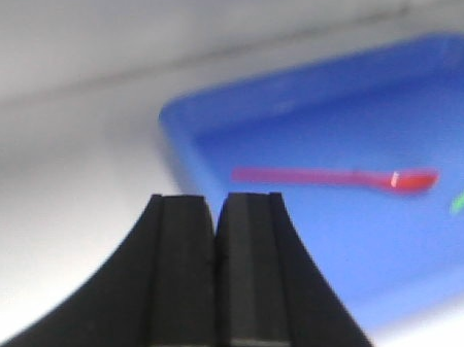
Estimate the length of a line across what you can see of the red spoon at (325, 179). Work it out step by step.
True size ~ 14.4 cm
Opposite edges: (232, 178), (436, 182)
Apparent size = sqrt((436 - 232)**2 + (182 - 178)**2) = 204 px
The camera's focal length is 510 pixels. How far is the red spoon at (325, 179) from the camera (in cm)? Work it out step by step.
Depth = focal length * true size / apparent size = 510 * 14.4 / 204 = 36.0 cm
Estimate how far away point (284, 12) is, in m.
0.61
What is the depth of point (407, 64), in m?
0.50
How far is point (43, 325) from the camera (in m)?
0.07
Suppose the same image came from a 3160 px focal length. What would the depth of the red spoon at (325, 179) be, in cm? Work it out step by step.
Depth = focal length * true size / apparent size = 3160 * 14.4 / 204 = 223.1 cm
